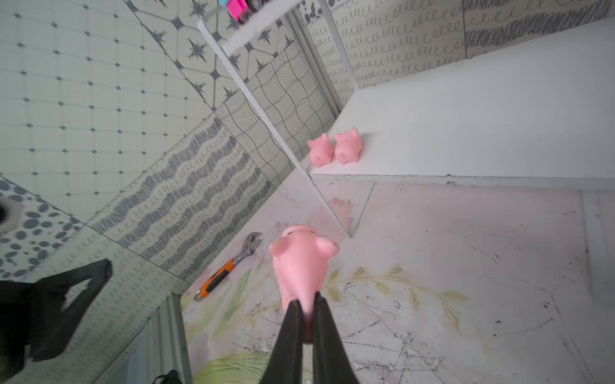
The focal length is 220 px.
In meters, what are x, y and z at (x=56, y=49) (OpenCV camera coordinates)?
(-0.435, -0.226, 0.375)

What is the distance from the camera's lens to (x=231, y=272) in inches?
20.31

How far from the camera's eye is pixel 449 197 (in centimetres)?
35.1

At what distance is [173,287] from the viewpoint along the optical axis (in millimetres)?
584

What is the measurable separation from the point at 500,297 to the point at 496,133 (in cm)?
17.9

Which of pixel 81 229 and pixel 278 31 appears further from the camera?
pixel 278 31

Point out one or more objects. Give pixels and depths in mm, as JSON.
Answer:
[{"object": "orange-handled wrench", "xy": [230, 265], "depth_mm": 518}]

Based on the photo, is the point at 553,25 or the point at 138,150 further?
the point at 138,150

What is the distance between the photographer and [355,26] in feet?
1.679

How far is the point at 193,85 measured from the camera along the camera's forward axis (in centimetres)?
50.9

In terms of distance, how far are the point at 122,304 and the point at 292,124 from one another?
63.0 centimetres

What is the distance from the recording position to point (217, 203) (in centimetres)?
60.0

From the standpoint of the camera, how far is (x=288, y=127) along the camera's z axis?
682mm

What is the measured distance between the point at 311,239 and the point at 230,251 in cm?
52.0

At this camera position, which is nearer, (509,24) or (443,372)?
(443,372)

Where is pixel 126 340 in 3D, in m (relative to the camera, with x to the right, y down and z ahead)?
(-0.454, 0.363, 0.547)

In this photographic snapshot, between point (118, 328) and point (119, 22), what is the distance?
64.3 centimetres

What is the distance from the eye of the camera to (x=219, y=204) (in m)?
0.604
